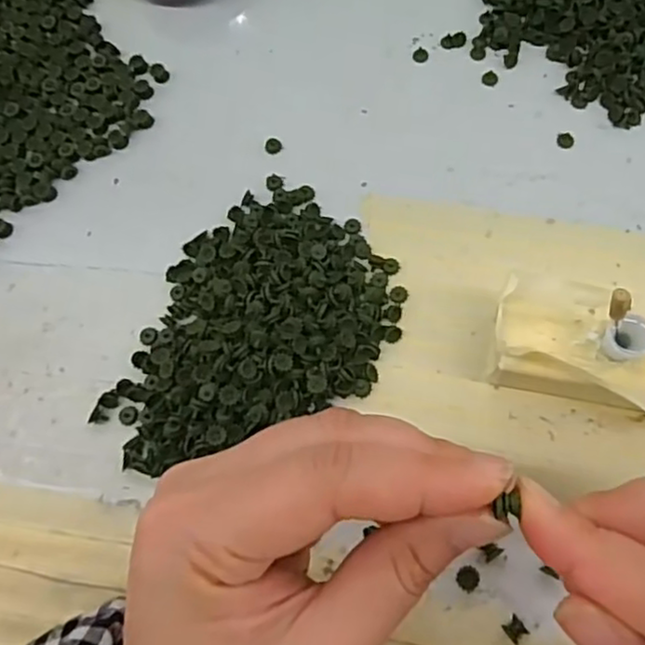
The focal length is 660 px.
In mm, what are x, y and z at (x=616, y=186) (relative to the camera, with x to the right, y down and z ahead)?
(124, -57, 259)

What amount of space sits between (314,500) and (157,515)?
38 mm

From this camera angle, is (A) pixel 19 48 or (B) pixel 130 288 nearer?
(B) pixel 130 288

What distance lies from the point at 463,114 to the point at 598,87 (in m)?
0.060

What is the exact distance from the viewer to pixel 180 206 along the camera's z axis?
286mm

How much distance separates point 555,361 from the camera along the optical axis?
217mm

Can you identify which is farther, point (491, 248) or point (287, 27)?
point (287, 27)

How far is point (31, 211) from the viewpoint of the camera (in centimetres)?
30.0

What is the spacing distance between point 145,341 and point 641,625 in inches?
7.83

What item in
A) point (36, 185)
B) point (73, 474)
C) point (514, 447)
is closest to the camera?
point (514, 447)

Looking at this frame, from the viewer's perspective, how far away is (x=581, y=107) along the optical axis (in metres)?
0.270

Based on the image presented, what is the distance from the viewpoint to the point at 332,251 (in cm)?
26.7

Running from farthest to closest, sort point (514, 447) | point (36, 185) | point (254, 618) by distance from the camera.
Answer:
1. point (36, 185)
2. point (514, 447)
3. point (254, 618)

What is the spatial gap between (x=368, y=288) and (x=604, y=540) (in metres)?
0.136

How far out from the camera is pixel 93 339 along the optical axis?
27.8cm

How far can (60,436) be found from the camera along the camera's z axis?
0.898ft

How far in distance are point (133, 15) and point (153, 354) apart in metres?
0.171

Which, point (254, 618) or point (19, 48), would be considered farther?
point (19, 48)

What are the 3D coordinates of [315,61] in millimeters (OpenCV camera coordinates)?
(-3, -123, 298)

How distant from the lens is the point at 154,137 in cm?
30.2

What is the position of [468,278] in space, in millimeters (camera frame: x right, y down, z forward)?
(60, -18, 262)

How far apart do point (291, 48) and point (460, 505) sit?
0.749ft

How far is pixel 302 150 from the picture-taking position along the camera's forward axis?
0.942ft
